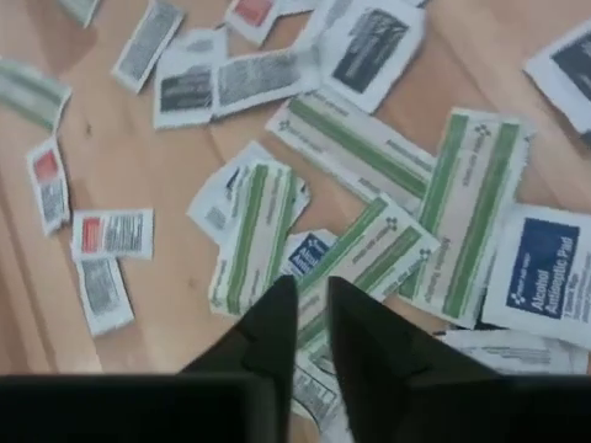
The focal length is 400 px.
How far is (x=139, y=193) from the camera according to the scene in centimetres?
23.7

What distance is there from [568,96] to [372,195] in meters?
0.086

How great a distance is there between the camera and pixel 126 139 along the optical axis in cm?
24.4

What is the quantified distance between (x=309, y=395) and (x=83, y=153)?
0.674ft

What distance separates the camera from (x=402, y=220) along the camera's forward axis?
0.602 ft

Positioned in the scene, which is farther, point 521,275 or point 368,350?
point 521,275

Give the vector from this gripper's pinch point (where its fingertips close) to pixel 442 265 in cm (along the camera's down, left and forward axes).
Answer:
(-0.1, -5.8, 6.7)

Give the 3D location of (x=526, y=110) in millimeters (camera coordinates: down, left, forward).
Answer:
(-46, -95, 169)

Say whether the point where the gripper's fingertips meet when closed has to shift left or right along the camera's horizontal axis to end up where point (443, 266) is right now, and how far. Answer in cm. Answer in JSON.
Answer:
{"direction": "right", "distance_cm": 5.9}

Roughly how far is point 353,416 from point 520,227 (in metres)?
0.120

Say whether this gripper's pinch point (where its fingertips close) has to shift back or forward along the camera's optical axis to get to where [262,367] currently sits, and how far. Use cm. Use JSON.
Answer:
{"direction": "back", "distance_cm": 5.0}

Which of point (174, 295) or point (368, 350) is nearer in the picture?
point (368, 350)

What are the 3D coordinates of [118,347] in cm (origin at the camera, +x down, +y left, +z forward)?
(7.6, 10.7, 23.5)

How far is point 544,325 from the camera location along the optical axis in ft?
0.522

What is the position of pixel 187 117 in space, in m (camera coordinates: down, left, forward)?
(-0.060, 0.062, 0.227)

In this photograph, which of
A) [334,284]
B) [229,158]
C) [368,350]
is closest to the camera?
[368,350]

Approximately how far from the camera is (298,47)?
205mm

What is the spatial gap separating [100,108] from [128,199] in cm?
6.6

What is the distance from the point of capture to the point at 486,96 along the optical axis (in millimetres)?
175

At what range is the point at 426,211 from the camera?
0.180m

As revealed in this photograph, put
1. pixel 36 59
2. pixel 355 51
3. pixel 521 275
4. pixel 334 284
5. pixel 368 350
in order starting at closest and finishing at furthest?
1. pixel 368 350
2. pixel 334 284
3. pixel 521 275
4. pixel 355 51
5. pixel 36 59

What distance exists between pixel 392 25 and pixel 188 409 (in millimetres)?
196

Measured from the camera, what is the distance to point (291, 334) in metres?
0.073

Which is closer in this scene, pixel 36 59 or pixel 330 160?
pixel 330 160

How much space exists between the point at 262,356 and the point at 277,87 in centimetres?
16.9

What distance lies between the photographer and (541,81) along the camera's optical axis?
0.168 m

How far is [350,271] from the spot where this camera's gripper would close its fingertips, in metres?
0.083
